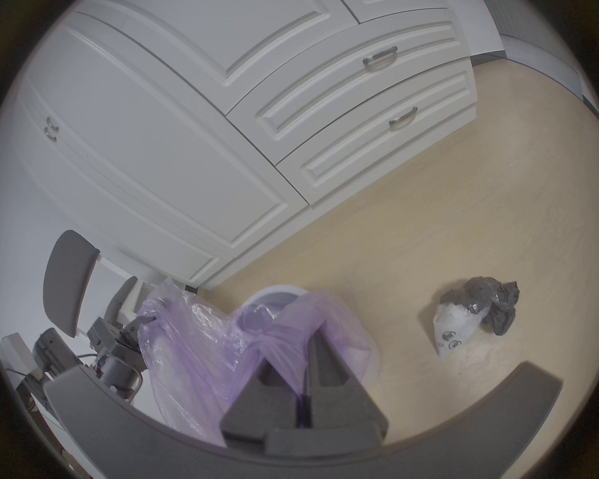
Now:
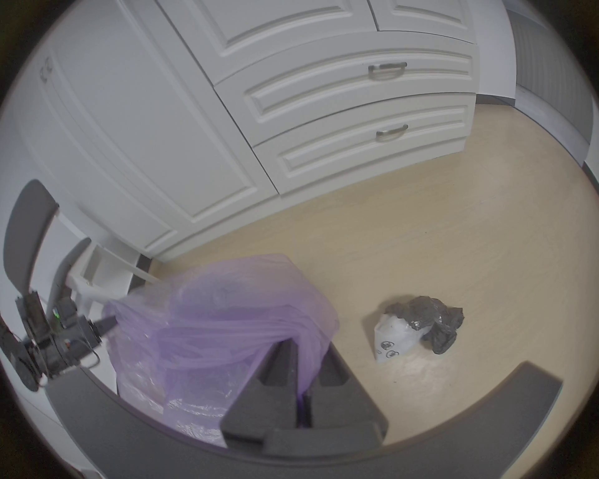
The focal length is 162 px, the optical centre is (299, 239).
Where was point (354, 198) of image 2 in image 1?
[384, 192]
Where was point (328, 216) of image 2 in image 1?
[362, 216]
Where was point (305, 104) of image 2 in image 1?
[315, 113]
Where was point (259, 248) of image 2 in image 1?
[300, 260]
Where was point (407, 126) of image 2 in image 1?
[416, 108]
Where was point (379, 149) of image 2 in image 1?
[395, 138]
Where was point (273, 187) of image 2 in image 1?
[302, 199]
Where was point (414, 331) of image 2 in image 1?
[474, 316]
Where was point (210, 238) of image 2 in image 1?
[251, 259]
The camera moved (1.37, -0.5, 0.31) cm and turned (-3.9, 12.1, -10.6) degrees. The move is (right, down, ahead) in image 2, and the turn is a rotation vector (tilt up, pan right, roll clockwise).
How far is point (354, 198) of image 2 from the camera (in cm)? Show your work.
Same point in image 1: (384, 192)
Lens distortion: too large to triangulate
Depth by eye ≈ 51.7 cm
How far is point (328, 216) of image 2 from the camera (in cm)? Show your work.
Same point in image 1: (362, 216)
Lens distortion: small
Corrected for the turn = (362, 216) rotated by (3.9, -12.1, 10.6) degrees = (330, 215)
Parallax in x = 330 - 328 = 2 px, too small to triangulate
Depth by eye ≈ 51.4 cm
